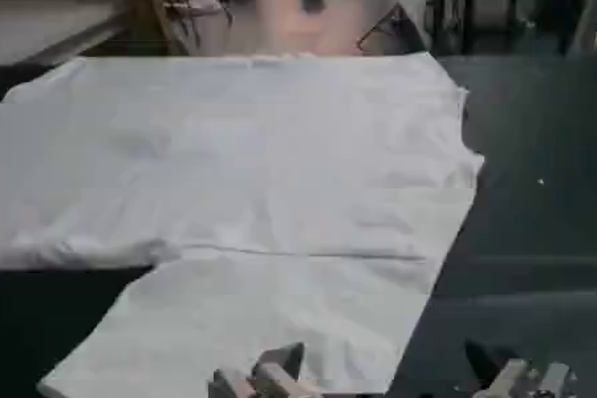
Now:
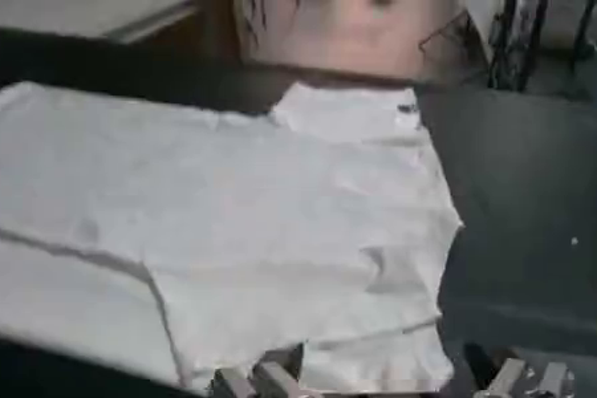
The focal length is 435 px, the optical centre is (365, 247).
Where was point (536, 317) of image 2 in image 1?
[516, 260]
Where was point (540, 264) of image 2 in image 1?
[510, 209]
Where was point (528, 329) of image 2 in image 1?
[510, 273]
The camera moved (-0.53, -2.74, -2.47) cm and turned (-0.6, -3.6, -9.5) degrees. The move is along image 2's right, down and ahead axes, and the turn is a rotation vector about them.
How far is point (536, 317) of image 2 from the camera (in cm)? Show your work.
Same point in image 1: (516, 260)
Lens distortion: small
Corrected for the turn = (516, 260) rotated by (0.6, 3.6, 9.5) degrees = (543, 283)
Parallax in y = 283 - 317 = -34 px
Pixels from centre = 283 - 247 = 36 px
Depth = (focal length * move down - pixels from centre * move ahead) / parallax = (435 * (-2.74) - 36 * (-2.47)) / (-34) = (-1191.9 - (-88.92)) / (-34) = -1102.98 / (-34) = 32.4 cm
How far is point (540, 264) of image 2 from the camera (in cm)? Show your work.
Same point in image 1: (510, 209)
Lens distortion: small
Corrected for the turn = (510, 209) rotated by (0.6, 3.6, 9.5) degrees = (546, 231)
Parallax in y = 231 - 264 = -33 px
Pixels from centre = 231 - 247 = -16 px
Depth = (focal length * move down - pixels from centre * move ahead) / parallax = (435 * (-2.74) - (-16) * (-2.47)) / (-33) = (-1191.9 - 39.52) / (-33) = -1231.42 / (-33) = 37.3 cm
